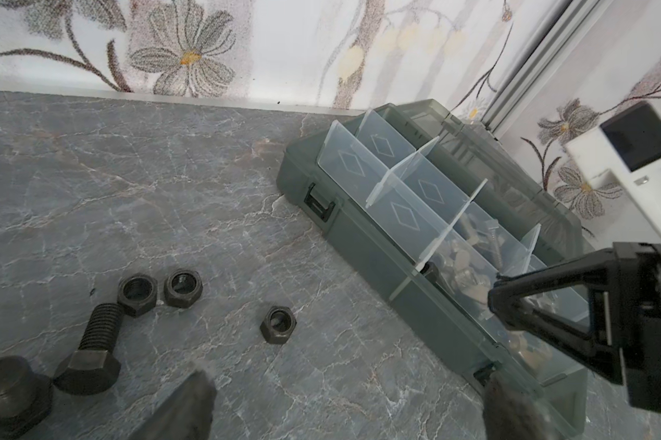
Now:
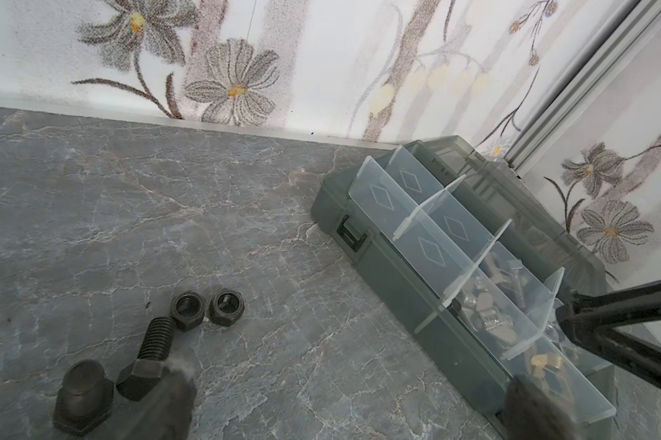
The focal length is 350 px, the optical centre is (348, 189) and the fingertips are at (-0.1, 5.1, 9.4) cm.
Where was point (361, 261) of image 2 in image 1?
[331, 231]
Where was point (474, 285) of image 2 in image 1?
[451, 248]
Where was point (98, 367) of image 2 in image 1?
[21, 363]
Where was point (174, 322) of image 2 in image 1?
[121, 307]
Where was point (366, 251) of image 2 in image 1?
[335, 220]
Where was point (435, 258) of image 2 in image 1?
[408, 222]
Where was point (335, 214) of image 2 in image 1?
[302, 183]
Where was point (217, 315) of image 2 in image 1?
[172, 297]
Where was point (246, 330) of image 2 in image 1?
[206, 310]
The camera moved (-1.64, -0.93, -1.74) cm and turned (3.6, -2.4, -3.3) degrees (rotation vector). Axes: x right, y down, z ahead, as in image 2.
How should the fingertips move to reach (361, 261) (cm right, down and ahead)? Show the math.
Match in image 1: (331, 231)
Lens distortion: small
Without the rotation = (331, 231) rotated by (-3.6, 2.4, 3.3) degrees = (343, 253)
Parallax in x = 343 - 361 = -18 px
Pixels from centre = 343 - 348 = -5 px
Depth = (focal length * move right - pixels from centre * move ahead) / parallax = (350 * (-1.64) - (-5) * (-1.74)) / (-18) = (-574 - 8.7) / (-18) = -582.7 / (-18) = 32.4 cm
Right of the camera ~ 1.2 cm
Down from the camera ~ 6.3 cm
Offset = (right, down, depth) - fingertips = (1.2, 6.3, 32.4) - (-0.1, 5.1, 9.4) = (1.3, 1.2, 23.0) cm
Is that point where the fingertips would close? no
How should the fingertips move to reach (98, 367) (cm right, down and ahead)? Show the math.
Match in image 1: (21, 363)
Lens distortion: small
Without the rotation = (21, 363) rotated by (-3.6, 2.4, 3.3) degrees = (28, 365)
Parallax in x = 28 - 98 = -70 px
Pixels from centre = 28 - 348 = -320 px
Depth = (focal length * move right - pixels from centre * move ahead) / parallax = (350 * (-1.64) - (-320) * (-1.74)) / (-70) = (-574 - 556.8) / (-70) = -1130.8 / (-70) = 16.2 cm
Right of the camera ~ -11.7 cm
Down from the camera ~ 7.7 cm
Offset = (right, down, depth) - fingertips = (-11.7, 7.7, 16.2) - (-0.1, 5.1, 9.4) = (-11.6, 2.6, 6.8) cm
Is that point where the fingertips would close? no
